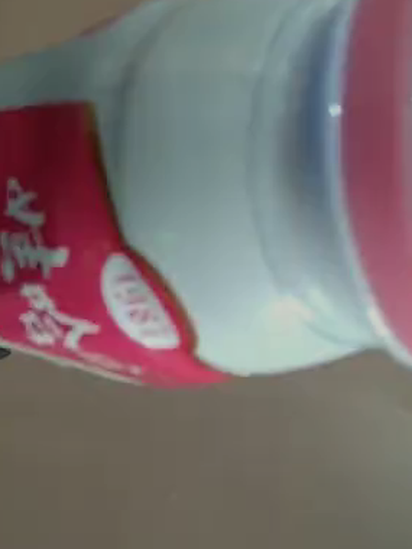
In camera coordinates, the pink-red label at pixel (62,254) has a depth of 63 millimeters.
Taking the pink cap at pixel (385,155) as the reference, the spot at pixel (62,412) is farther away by 178 millimeters.
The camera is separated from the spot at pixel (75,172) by 61 millimeters.
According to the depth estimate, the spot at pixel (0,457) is 207 millimeters from the camera.
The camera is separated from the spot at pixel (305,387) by 338 millimeters.
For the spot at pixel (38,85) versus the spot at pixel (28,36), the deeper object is the spot at pixel (28,36).
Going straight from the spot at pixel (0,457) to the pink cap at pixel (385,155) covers 200 millimeters.
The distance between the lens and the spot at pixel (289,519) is 327 millimeters.
